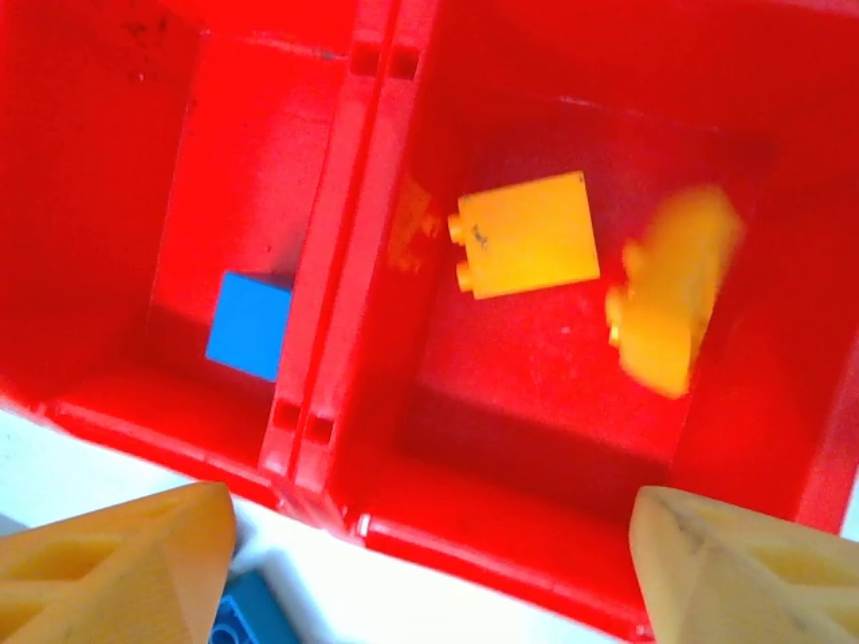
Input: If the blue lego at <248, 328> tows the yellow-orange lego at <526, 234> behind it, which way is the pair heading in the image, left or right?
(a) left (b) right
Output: a
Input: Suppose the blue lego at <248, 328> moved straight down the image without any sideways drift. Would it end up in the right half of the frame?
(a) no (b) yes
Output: a
